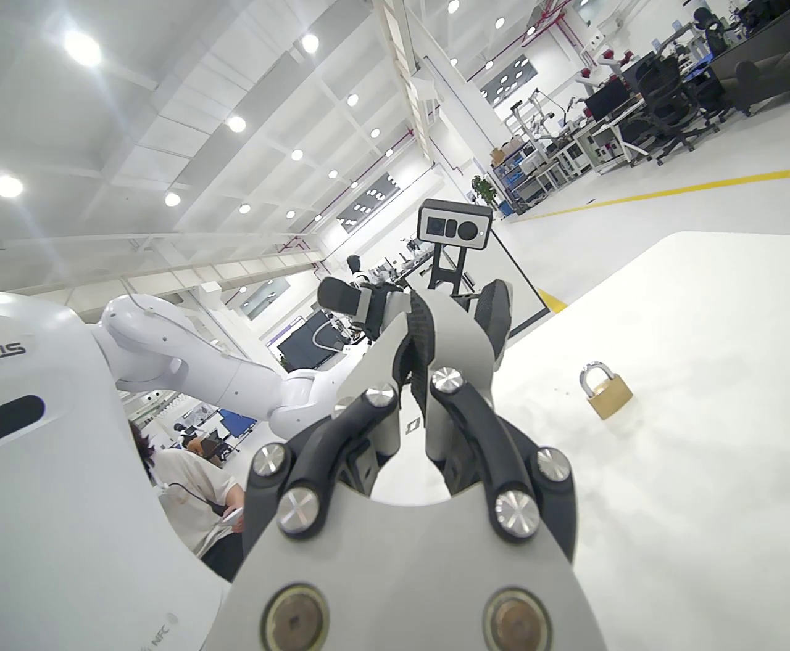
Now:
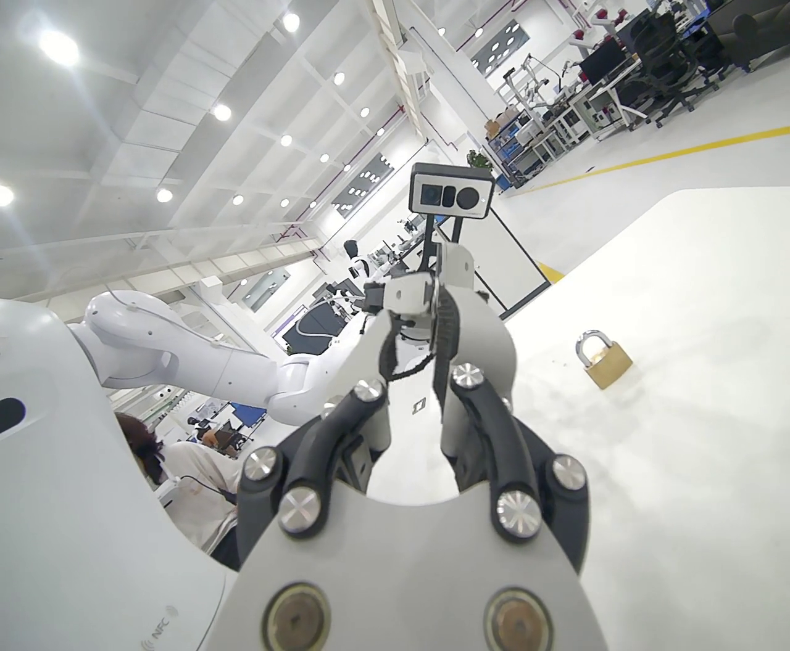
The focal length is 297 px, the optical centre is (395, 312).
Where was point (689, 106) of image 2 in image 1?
[690, 146]
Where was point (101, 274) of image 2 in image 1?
[102, 272]
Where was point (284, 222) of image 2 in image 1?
[288, 233]
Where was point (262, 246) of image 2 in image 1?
[264, 255]
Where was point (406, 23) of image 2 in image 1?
[420, 52]
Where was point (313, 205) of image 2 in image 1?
[318, 219]
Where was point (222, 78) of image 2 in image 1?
[239, 91]
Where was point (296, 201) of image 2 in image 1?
[302, 213]
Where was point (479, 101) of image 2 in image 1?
[486, 130]
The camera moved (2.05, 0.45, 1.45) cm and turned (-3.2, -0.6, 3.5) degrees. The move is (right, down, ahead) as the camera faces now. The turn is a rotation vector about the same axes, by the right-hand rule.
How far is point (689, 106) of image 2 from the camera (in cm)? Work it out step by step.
In image 1: (690, 146)
Lens distortion: too large to triangulate
Depth by eye ≈ 269.3 cm
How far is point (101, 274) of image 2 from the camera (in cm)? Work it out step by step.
In image 1: (102, 272)
Lens distortion: too large to triangulate
Depth by eye ≈ 380.2 cm
